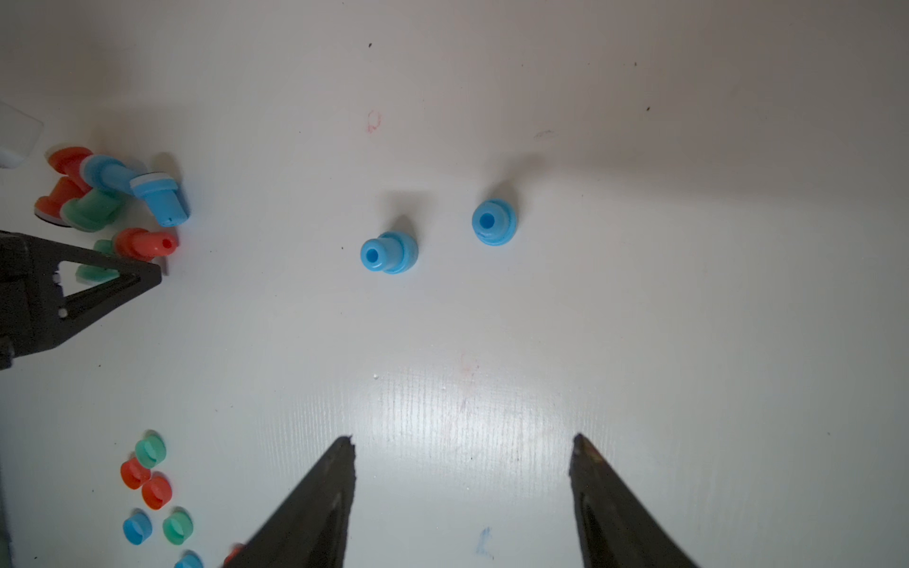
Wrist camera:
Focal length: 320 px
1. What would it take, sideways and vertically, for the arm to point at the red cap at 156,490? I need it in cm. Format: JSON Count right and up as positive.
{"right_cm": -28.4, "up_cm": -20.7}
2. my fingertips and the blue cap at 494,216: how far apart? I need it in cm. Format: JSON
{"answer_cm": 10.9}
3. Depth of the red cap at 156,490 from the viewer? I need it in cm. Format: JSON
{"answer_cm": 29.4}
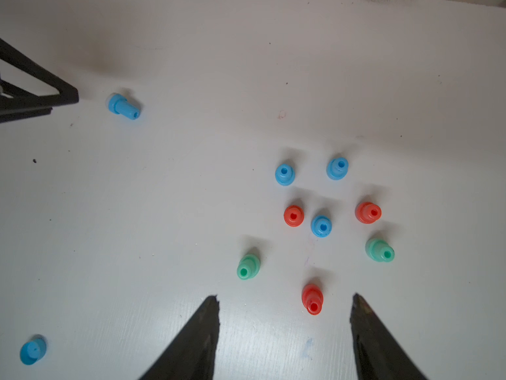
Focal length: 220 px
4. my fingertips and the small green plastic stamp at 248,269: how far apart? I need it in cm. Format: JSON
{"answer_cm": 16.8}
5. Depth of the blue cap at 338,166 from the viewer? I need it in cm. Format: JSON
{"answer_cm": 26.5}
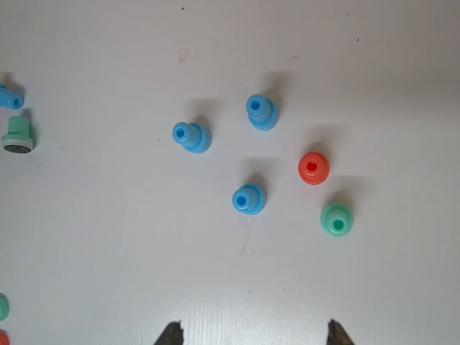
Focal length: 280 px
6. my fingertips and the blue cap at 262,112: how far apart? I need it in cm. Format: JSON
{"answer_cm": 17.0}
